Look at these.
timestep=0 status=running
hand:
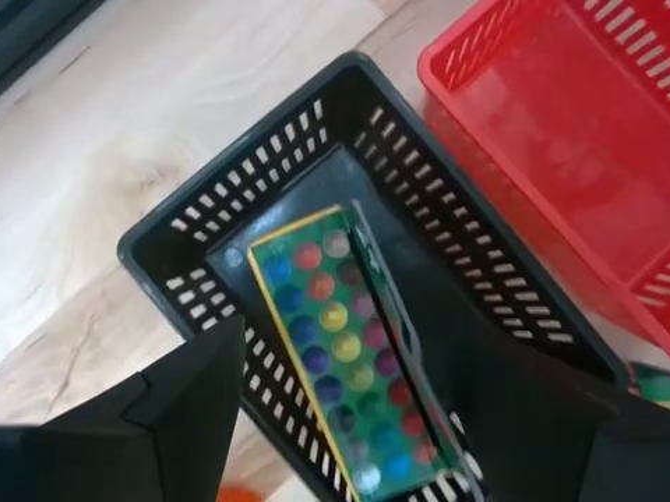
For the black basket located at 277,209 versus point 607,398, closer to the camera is point 607,398.
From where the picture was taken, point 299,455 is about 6.3 inches away.
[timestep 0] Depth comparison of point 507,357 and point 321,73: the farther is point 321,73.
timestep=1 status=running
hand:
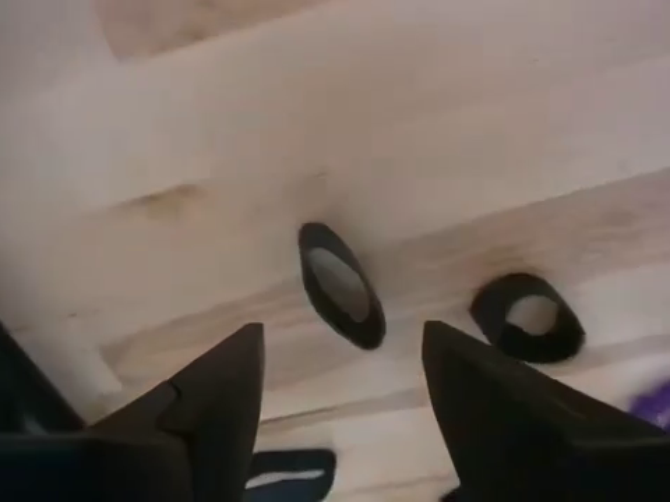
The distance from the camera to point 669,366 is 9.7 inches.
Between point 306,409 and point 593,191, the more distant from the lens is point 306,409.
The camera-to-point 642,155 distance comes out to 7.0 inches.
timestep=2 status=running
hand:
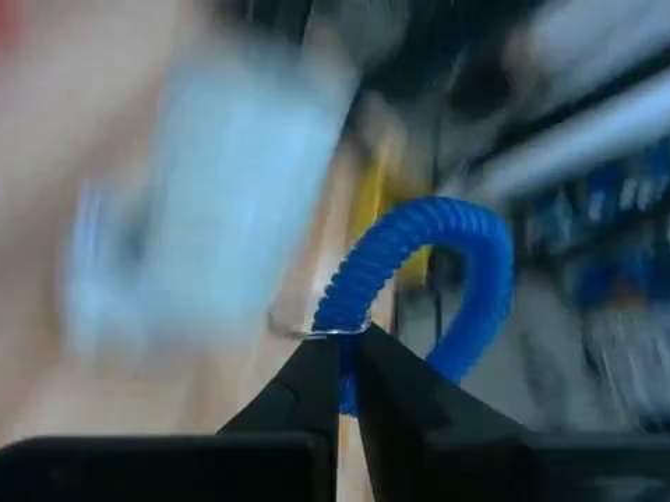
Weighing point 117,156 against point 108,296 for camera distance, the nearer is point 108,296.
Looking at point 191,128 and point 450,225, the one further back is point 191,128.
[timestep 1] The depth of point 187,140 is 6.1 inches.
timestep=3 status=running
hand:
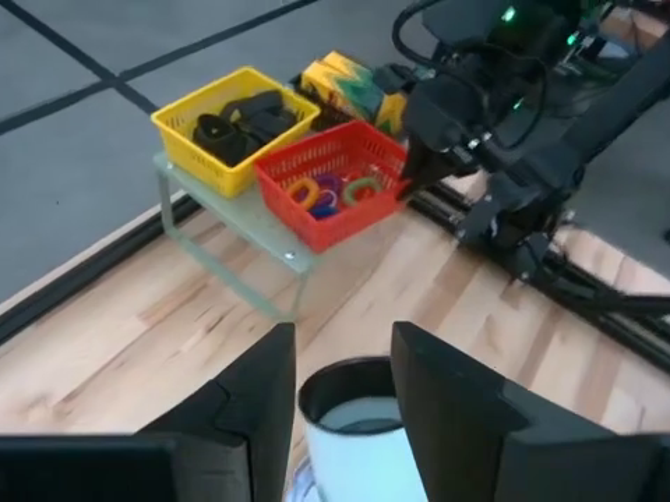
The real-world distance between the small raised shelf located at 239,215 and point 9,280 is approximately 52.2 inches.
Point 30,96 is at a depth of 75.4 inches.
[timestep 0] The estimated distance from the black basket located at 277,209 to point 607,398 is 6.3 inches.
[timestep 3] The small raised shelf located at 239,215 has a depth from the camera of 18.4 inches.
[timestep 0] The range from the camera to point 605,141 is 8.6 inches.
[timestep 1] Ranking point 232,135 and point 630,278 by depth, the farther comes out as point 630,278.
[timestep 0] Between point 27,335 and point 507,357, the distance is 8.4 inches.
